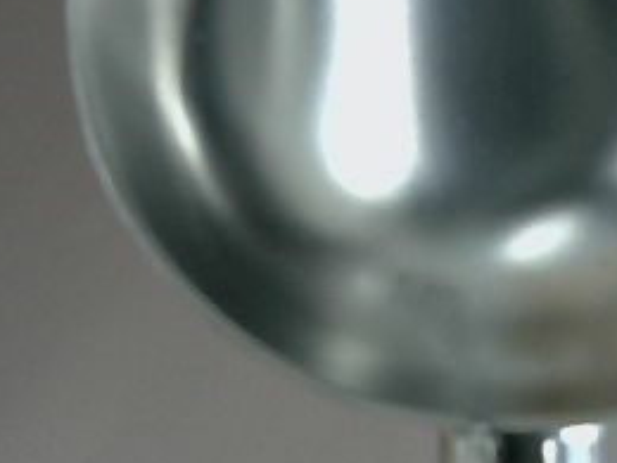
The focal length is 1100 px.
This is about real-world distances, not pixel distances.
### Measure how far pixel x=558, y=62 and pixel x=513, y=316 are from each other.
2.9 cm.

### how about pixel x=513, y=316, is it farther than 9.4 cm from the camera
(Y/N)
Y.

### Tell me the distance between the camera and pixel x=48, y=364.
34.1 cm.

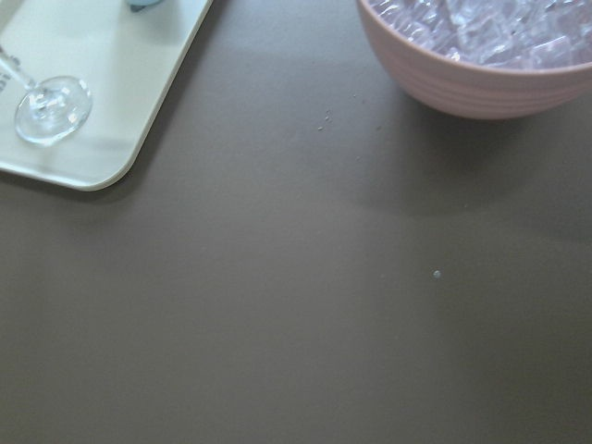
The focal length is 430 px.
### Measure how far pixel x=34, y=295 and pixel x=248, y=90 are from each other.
23.6 cm.

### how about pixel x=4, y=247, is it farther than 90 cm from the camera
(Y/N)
N.

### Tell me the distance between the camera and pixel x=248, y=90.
37.1 cm.

